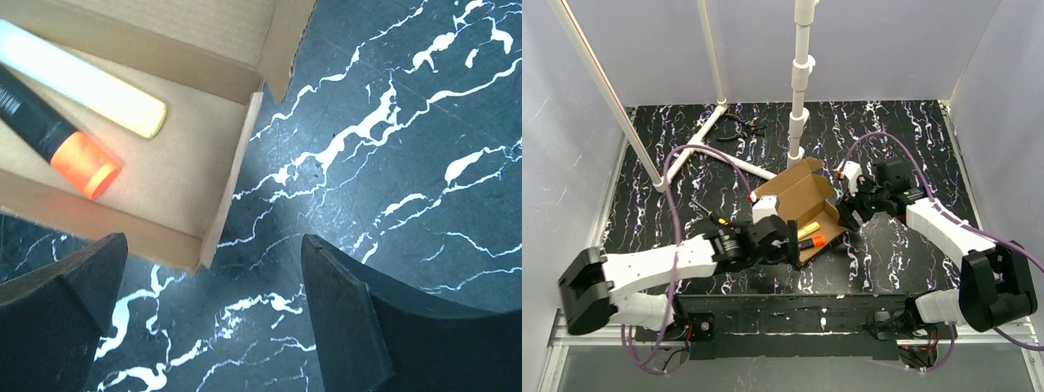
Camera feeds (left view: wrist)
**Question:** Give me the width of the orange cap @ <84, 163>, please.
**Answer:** Roughly 35 millimeters.

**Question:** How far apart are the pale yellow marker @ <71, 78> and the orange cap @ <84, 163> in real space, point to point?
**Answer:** Looks like 51 millimeters.

